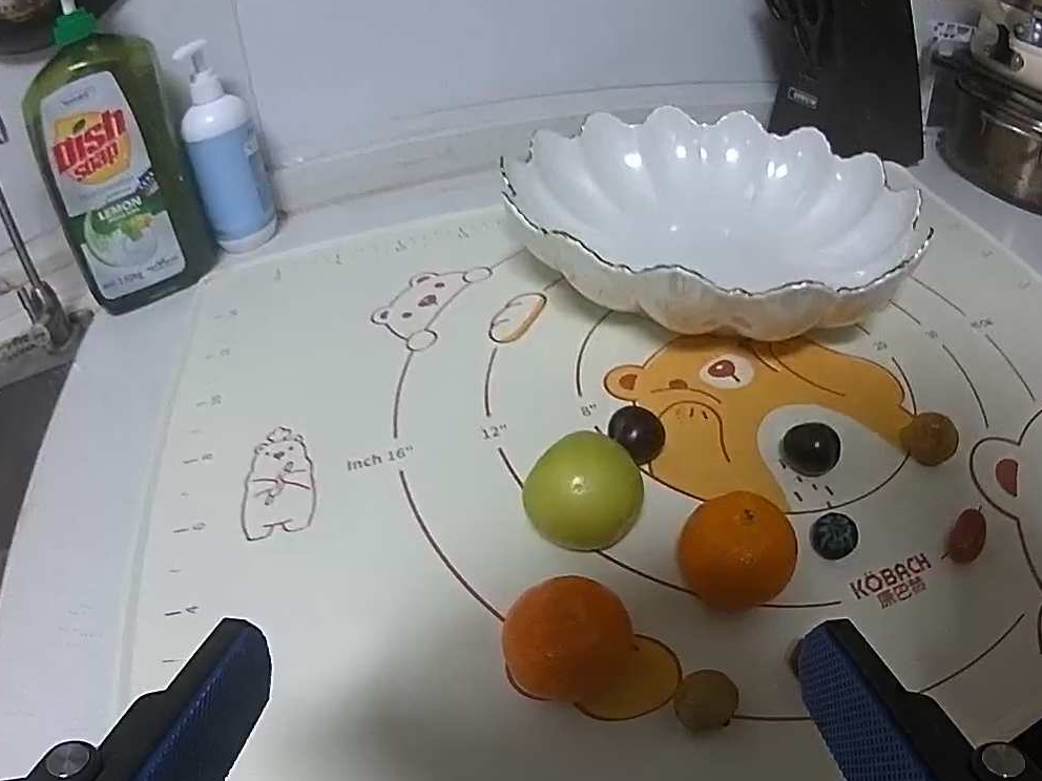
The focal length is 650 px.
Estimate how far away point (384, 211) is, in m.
0.522
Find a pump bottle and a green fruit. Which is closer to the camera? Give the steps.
Pump bottle: pixel (217, 153), depth ≈ 42.9 cm
Green fruit: pixel (582, 489), depth ≈ 24.5 cm
Comparison: 24.5 < 42.9
Closer: green fruit
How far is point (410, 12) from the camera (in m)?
0.461
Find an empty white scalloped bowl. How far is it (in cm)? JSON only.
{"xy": [711, 222], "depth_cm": 46.4}
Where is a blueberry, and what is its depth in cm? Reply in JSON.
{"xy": [834, 533], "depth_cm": 25.1}
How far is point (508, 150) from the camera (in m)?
0.565
